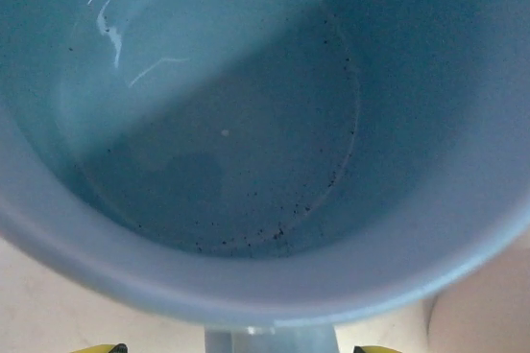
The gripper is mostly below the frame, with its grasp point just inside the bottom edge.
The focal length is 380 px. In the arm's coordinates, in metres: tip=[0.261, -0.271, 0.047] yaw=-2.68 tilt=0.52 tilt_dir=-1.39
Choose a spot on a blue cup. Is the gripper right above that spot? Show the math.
Blue cup: at (271, 169)
Going straight down, the gripper lands at: (238, 340)
Offset right in the picture ≈ 0.016 m
Offset up in the picture ≈ 0.047 m
Picture right, in the arm's axes = (cos(yaw), sin(yaw)) = (cos(-2.68), sin(-2.68)) = (-0.895, -0.445)
Picture up, in the arm's axes = (-sin(yaw), cos(yaw)) = (0.445, -0.895)
Move = offset right × picture right + offset up × picture up = 0.016 × (-0.895, -0.445) + 0.047 × (0.445, -0.895) = (0.007, -0.049) m
New position = tip + move = (0.261, -0.271) + (0.007, -0.049) = (0.268, -0.320) m
Distance to move = √(0.007² + (-0.049)²) = 0.049 m
Lined up (within 0.02 m)? 0.049 ≥ 0.02, so no
